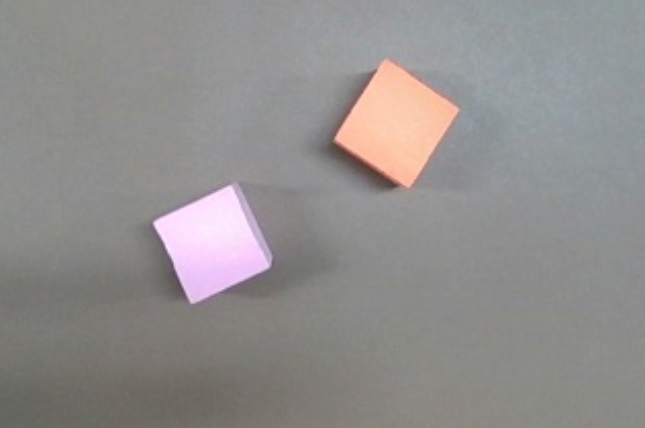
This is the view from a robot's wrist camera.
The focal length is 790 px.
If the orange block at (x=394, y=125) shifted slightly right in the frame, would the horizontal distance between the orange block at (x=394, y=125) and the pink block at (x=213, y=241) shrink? no
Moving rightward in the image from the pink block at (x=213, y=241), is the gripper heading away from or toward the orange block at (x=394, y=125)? toward
